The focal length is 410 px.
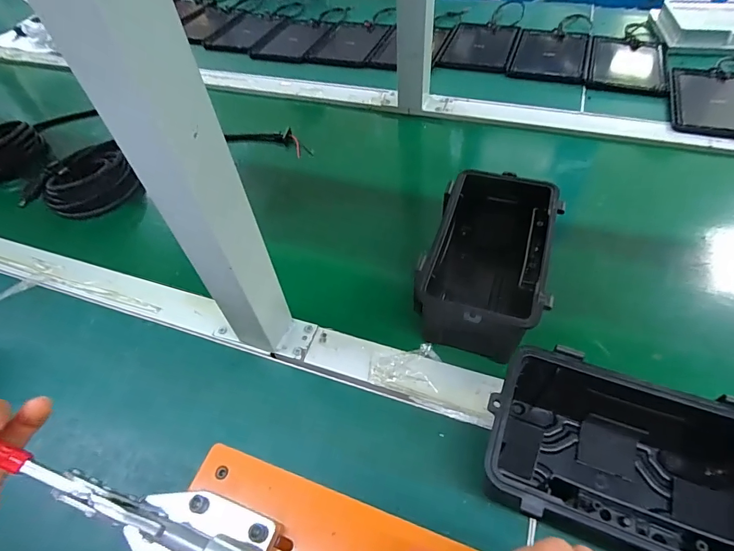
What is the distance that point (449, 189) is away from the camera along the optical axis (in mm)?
410

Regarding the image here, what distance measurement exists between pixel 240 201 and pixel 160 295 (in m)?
0.232

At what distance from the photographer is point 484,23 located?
784 millimetres

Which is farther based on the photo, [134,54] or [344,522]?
[344,522]

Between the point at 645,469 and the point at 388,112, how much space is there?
1.860ft

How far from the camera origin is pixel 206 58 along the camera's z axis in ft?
2.574

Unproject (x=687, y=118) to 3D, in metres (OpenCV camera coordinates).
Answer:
(0.429, -0.209, 0.549)

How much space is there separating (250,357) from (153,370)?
94 mm

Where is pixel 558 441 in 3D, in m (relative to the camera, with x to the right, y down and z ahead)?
(0.151, 0.130, 0.322)

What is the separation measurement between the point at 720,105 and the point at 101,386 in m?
0.819

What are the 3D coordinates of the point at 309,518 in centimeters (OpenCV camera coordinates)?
(-3.3, 14.3, 24.2)

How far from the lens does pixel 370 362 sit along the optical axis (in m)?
0.374

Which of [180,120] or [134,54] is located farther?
[180,120]

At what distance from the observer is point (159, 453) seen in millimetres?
353

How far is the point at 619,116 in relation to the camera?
59.4cm

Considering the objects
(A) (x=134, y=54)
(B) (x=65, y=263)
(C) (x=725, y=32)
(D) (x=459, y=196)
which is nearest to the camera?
(A) (x=134, y=54)

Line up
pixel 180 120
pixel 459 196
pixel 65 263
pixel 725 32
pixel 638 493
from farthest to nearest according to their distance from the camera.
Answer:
pixel 725 32, pixel 65 263, pixel 459 196, pixel 638 493, pixel 180 120

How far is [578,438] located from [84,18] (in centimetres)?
39.2

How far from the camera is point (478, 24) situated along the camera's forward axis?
0.781m

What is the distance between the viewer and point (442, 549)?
0.682 feet

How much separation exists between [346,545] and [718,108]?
2.281 ft

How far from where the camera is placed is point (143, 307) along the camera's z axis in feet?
1.441

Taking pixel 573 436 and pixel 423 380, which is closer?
pixel 573 436
